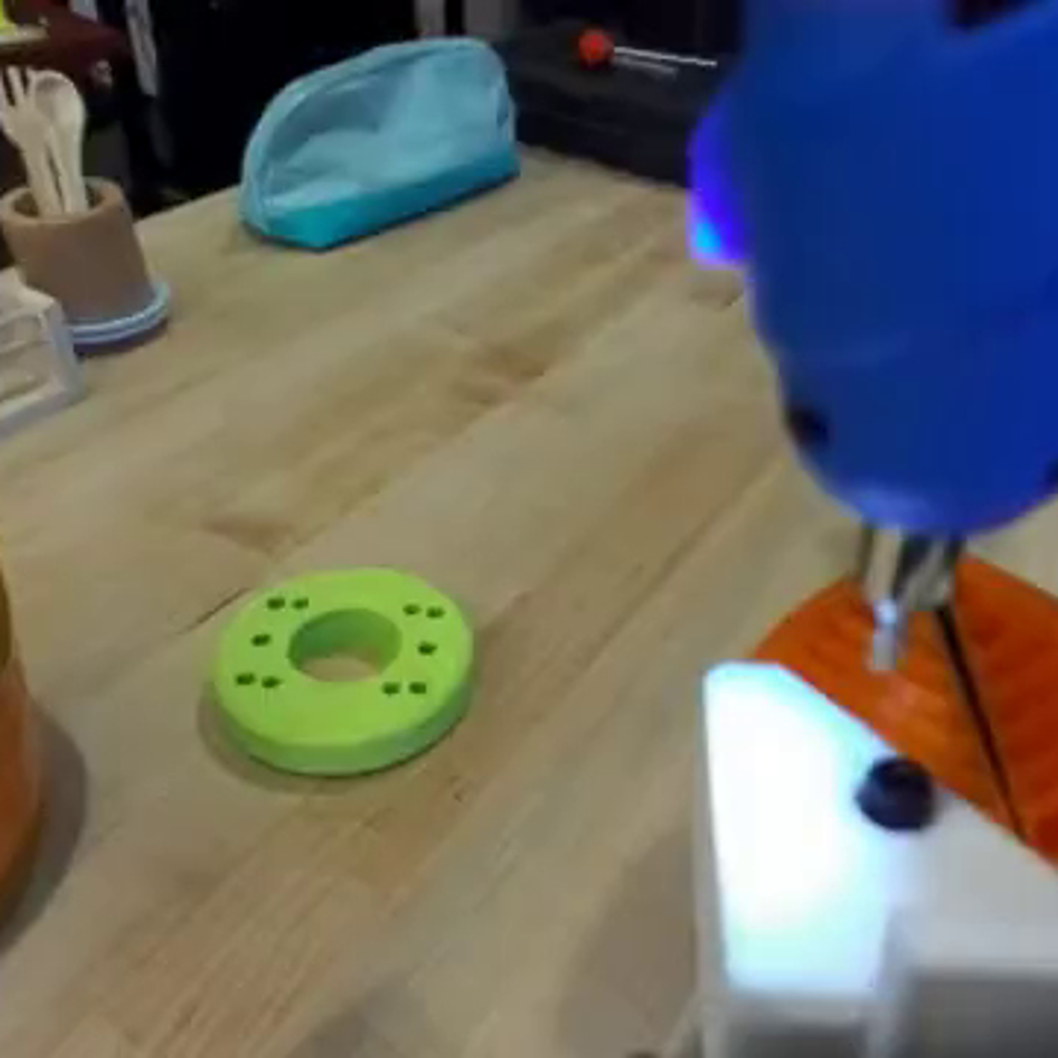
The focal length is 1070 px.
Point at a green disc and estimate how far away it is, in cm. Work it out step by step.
Pixel: (324, 724)
Edge pixels: (212, 683), (470, 662)
Span in pixels = √((470 - 212)² + (683 - 662)²) = 259 px
Physical span ≈ 8.4 cm
Depth = focal length · physical span / span in pixels = 1070 · 8.4 / 259 = 34.7 cm
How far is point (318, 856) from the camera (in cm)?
32.7
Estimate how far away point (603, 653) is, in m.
0.408
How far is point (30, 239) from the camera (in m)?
0.514
